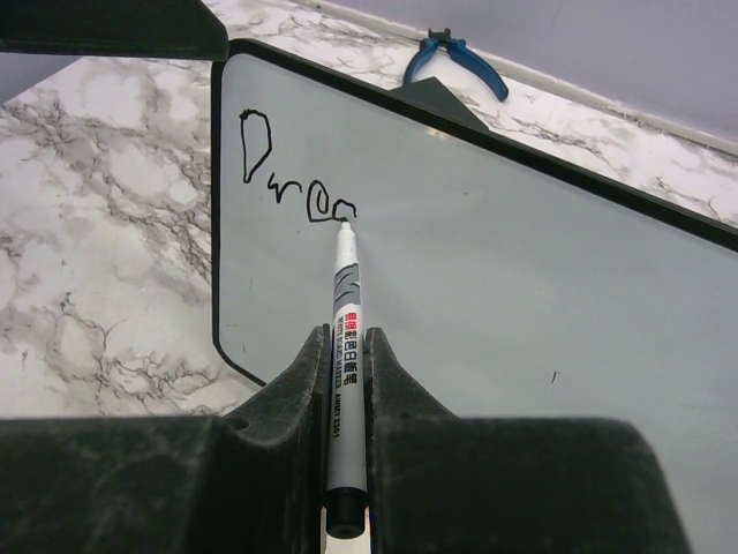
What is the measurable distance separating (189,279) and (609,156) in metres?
0.440

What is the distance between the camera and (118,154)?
0.444 meters

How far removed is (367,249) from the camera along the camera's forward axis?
206mm

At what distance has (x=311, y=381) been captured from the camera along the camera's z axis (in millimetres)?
100

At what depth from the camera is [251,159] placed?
211 mm

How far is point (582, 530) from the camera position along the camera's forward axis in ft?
0.097

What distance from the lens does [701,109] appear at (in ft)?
1.684

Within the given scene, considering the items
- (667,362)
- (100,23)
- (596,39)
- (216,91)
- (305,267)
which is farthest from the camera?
(596,39)

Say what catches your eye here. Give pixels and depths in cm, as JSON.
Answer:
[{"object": "white marker", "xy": [347, 305], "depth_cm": 14.9}]

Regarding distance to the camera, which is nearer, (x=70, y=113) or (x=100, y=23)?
(x=100, y=23)

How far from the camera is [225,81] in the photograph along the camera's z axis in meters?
0.197

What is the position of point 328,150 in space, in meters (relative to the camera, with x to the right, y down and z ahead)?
(-0.019, -0.054, 0.190)

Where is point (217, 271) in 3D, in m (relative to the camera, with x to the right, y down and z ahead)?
(-0.091, -0.005, 0.264)

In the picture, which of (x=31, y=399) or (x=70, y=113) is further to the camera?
(x=70, y=113)

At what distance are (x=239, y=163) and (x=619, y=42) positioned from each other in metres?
0.499

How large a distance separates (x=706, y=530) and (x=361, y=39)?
59.2 centimetres

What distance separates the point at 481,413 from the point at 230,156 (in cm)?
17.7

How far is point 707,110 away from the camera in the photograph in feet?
1.679
